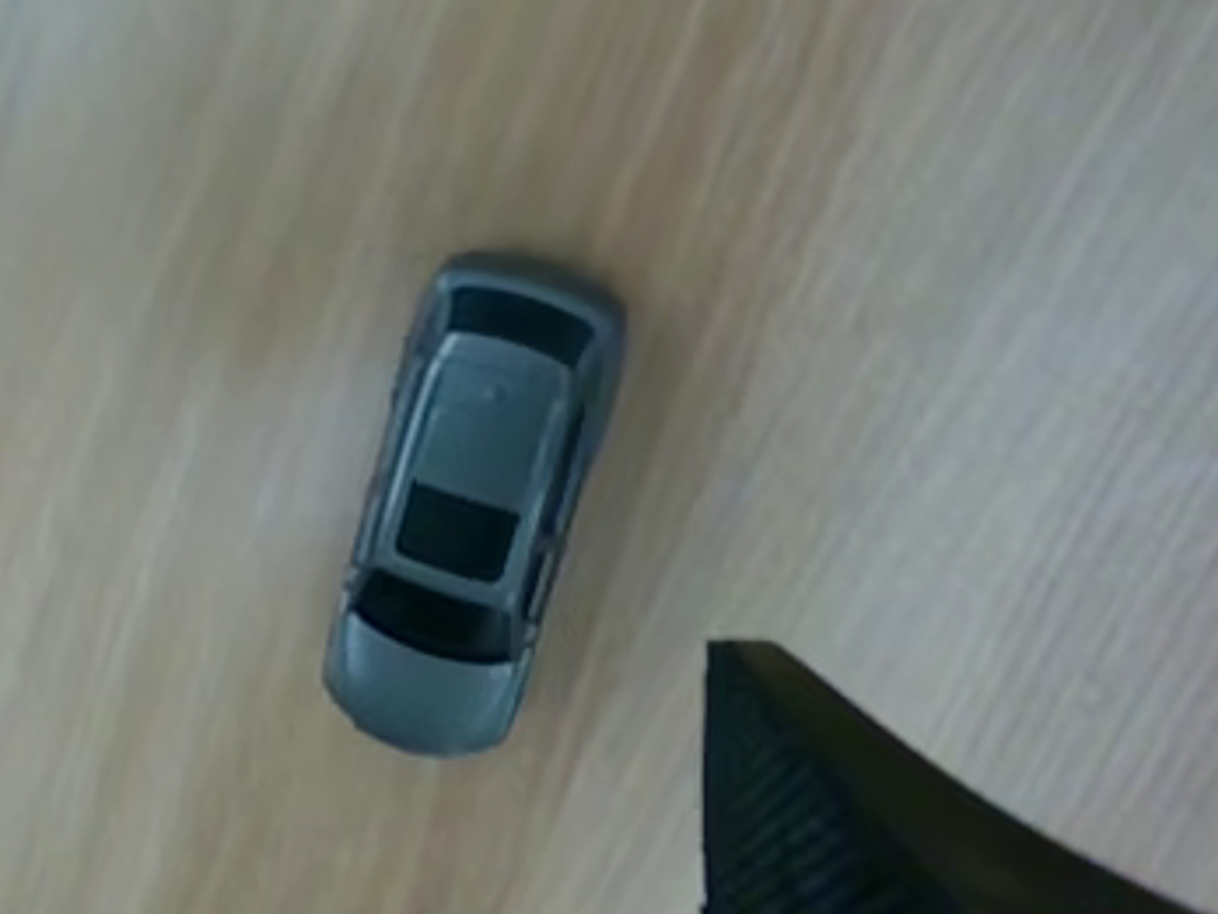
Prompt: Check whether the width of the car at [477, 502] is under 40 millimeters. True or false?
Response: True.

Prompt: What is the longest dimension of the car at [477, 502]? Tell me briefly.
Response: Tip to tip, the car at [477, 502] measures about 68 millimeters.

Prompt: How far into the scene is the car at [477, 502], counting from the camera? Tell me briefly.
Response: From where the picture was taken, the car at [477, 502] is about 165 millimeters away.

